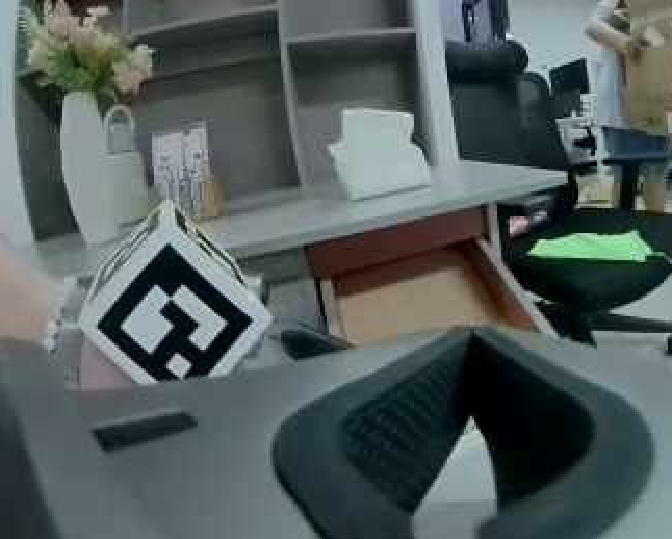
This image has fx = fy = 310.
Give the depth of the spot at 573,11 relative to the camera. 85.7 inches, roughly.
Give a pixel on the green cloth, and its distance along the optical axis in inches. 600,242, 22.7 inches
